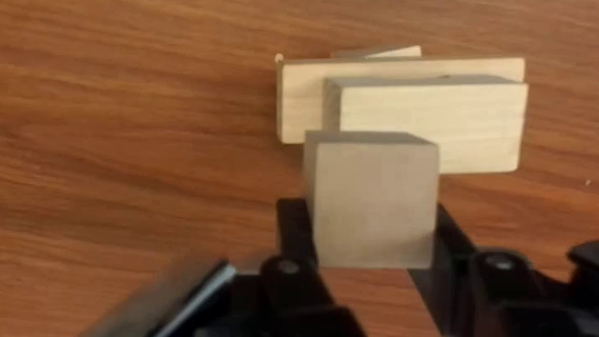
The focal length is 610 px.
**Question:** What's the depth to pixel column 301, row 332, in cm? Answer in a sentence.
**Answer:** In this image, the depth of pixel column 301, row 332 is roughly 9.9 centimetres.

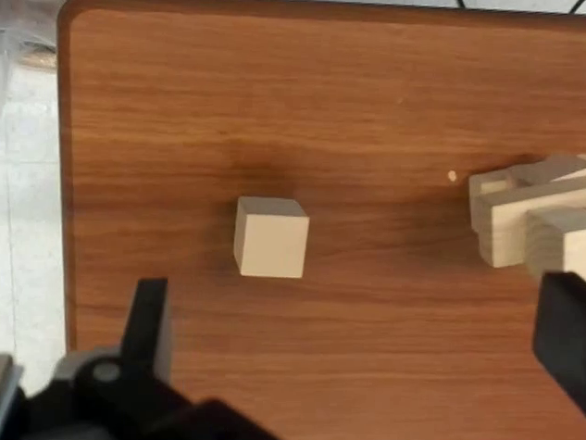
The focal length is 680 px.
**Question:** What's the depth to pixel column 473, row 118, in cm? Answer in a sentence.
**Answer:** In this image, the depth of pixel column 473, row 118 is roughly 34.2 centimetres.

